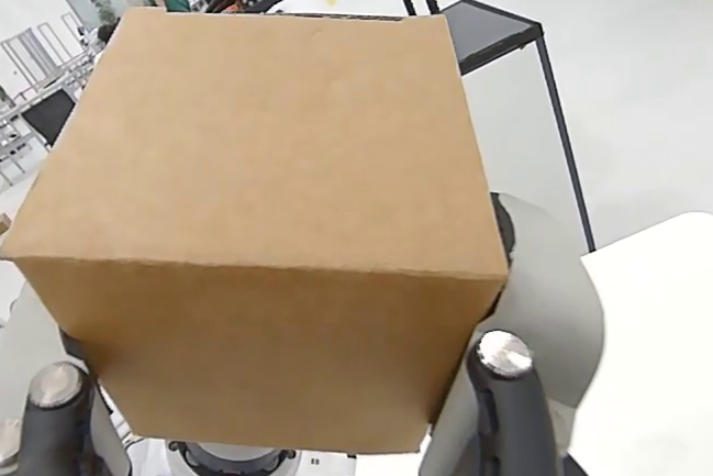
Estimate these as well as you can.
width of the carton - 3.0 inches
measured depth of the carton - 3.2 inches
